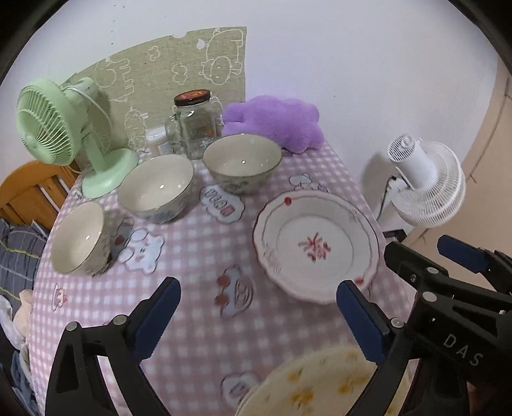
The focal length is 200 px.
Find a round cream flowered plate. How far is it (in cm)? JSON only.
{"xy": [322, 383], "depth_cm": 13.8}
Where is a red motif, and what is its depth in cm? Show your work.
Pixel: (317, 250)
Edge pixels: (307, 238), (324, 259)
Size in the image = sqrt((324 - 307)**2 + (259 - 238)**2) = 27 px
Actual size ~ 3.9 cm
Distance from the camera = focal length * actual size / size in the image = 200 * 3.9 / 27 = 28.9 cm
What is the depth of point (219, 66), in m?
0.322
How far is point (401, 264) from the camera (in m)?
0.096
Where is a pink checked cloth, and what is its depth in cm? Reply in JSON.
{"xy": [217, 347], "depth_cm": 19.2}
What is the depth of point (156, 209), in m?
0.224
